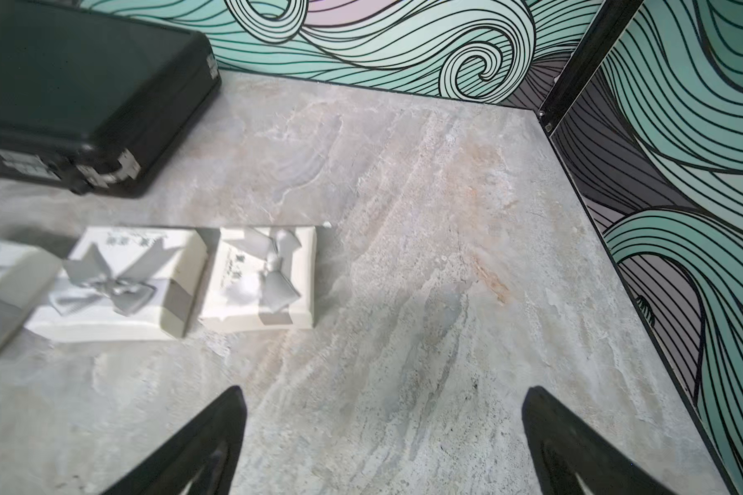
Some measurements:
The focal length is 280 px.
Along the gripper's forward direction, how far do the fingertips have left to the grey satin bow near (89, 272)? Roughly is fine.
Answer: approx. 4 inches
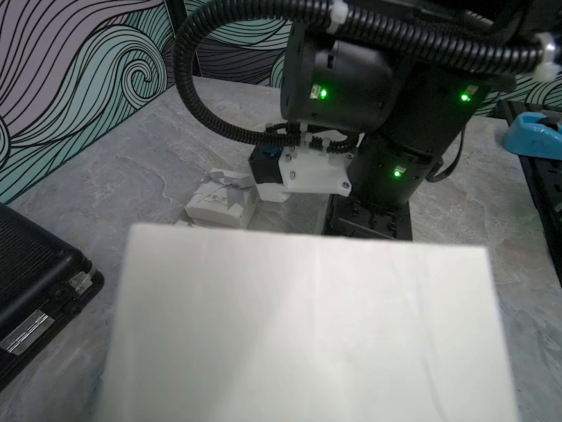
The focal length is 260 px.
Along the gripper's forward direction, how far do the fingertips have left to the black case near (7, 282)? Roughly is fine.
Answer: approx. 5 inches
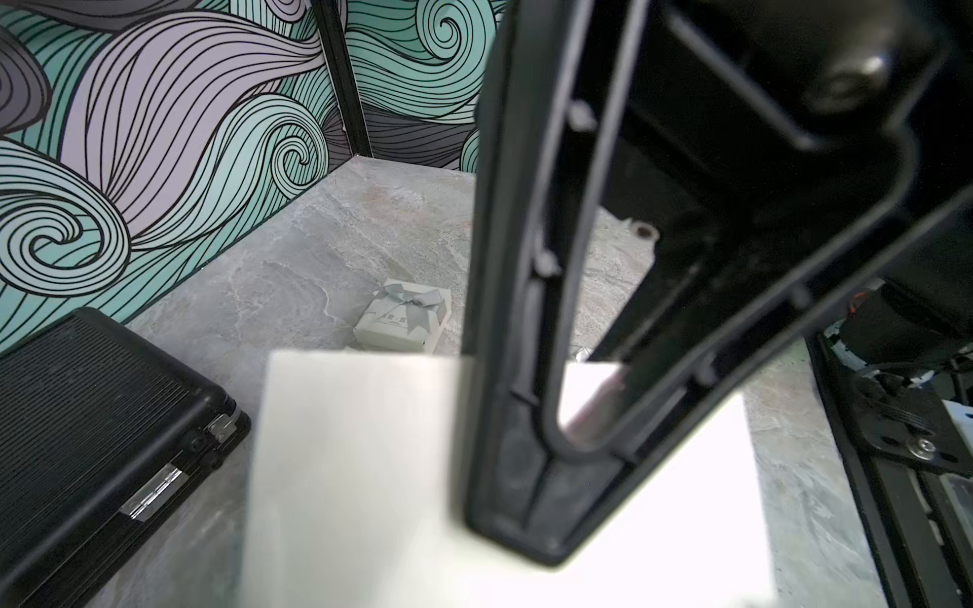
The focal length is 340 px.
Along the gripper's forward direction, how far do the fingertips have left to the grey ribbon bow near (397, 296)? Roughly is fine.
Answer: approx. 10 inches
